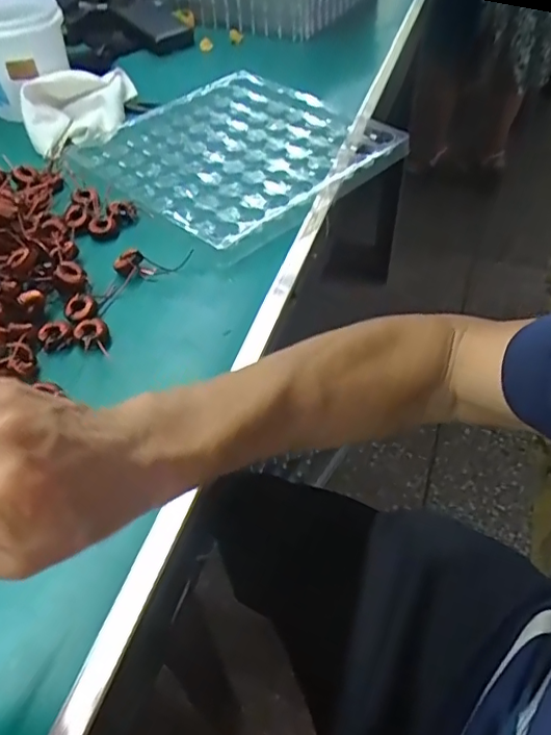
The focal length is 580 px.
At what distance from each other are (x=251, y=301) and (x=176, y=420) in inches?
9.45

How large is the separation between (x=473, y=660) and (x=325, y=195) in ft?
1.430

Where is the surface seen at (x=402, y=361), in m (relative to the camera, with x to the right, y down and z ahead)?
(0.078, -0.004, 0.357)

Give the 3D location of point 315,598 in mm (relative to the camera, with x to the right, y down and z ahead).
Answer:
(41, 238, 601)

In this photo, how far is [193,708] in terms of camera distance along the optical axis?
2.977 ft

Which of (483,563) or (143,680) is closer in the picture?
(483,563)

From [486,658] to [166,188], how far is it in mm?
515

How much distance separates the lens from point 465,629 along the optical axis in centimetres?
41.5

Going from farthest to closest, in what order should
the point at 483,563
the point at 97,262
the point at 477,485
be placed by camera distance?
the point at 477,485 > the point at 97,262 > the point at 483,563

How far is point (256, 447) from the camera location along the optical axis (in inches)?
12.05

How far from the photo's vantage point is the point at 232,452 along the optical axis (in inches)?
11.69

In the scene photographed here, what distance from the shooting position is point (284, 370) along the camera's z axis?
307mm

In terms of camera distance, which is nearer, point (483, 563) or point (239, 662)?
point (483, 563)

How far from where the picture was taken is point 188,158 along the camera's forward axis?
25.60 inches

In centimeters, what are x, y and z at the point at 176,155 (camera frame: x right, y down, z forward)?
(-11.2, -23.8, 65.4)

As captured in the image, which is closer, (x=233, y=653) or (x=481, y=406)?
(x=481, y=406)

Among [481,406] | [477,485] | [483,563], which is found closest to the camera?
[481,406]

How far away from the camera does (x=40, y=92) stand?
70.4 centimetres

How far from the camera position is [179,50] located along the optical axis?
0.866 m

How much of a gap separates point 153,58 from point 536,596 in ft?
2.813

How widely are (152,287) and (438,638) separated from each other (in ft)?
1.184

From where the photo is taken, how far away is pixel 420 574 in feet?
1.469

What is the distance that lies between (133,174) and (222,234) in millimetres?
151
